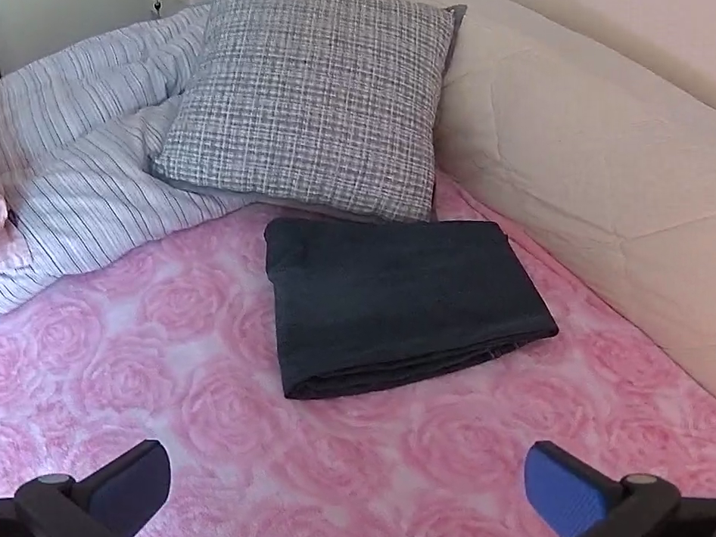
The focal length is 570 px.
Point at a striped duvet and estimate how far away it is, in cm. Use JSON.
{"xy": [85, 155], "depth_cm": 74.0}
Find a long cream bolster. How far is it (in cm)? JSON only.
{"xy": [667, 208], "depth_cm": 60.3}
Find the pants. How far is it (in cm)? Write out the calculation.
Position in the image: (403, 306)
Edge pixels: (274, 312), (529, 278)
Size in pixels = √((529 - 274)² + (312 - 278)²) = 257 px
True size ≈ 33.9 cm
Depth = focal length · true size / size in pixels = 570 · 33.9 / 257 = 75.2 cm
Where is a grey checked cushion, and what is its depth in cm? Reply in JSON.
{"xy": [319, 94], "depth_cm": 72.1}
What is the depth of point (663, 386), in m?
0.634
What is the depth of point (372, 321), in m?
0.673
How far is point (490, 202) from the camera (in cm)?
84.8
